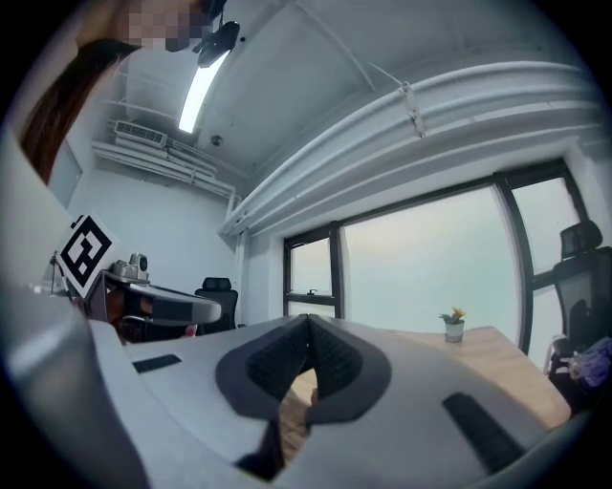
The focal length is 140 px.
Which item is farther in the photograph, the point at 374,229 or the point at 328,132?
the point at 374,229

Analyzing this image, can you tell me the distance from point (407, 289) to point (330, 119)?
85.10 inches

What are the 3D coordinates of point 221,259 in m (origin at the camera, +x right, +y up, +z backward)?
(-1.597, -0.300, -2.462)

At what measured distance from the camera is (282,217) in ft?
6.57

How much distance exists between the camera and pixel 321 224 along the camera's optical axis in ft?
5.86

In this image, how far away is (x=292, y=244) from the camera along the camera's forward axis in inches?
86.04

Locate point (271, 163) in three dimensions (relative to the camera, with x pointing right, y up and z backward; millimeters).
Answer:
(-653, 1458, -2405)

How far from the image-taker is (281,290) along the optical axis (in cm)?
207.2

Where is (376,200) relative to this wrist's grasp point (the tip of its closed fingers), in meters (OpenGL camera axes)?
(0.633, 0.443, -1.092)

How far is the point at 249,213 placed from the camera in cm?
201.5

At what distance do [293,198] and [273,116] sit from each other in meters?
1.41

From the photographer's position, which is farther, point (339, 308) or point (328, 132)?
point (339, 308)

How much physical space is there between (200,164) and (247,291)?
2460mm

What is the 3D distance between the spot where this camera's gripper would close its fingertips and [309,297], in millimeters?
1803

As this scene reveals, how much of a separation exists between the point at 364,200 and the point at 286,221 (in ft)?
3.54

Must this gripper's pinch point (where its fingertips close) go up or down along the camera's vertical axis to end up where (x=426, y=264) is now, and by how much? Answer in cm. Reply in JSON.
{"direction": "down", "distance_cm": 12.3}

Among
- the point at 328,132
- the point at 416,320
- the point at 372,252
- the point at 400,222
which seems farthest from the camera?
the point at 372,252

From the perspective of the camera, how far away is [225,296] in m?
1.61

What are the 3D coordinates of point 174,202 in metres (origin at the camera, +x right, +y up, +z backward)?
(-2.393, 0.732, -2.019)

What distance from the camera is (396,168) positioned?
1.00m

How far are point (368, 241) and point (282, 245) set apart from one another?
132.2 cm

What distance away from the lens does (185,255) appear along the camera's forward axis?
203.4cm

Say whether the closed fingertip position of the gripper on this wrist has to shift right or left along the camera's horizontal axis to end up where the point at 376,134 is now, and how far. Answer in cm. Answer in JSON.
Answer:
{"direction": "right", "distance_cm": 48.4}

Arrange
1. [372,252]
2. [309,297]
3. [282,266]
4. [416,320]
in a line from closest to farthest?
[416,320] < [372,252] < [309,297] < [282,266]

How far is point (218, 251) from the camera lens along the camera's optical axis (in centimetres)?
245.8

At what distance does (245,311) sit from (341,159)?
2.58 metres

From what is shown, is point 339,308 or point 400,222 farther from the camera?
point 339,308
